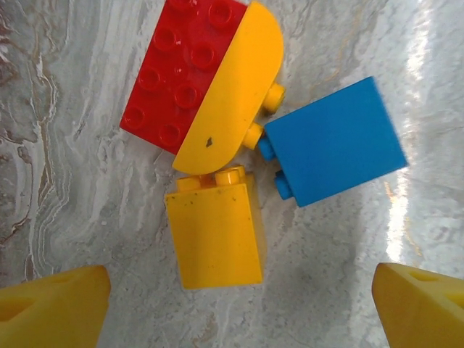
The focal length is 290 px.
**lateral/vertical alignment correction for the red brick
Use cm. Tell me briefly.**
That's 2.4 centimeters left and 6.0 centimeters up.

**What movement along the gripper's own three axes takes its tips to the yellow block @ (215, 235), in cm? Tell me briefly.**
0.9 centimeters left, 0.6 centimeters up and 1.6 centimeters forward in the gripper frame.

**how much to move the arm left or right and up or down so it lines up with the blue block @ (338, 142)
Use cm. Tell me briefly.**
Shift it 3.3 centimeters right and 4.1 centimeters up.

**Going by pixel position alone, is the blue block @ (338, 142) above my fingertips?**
Yes.

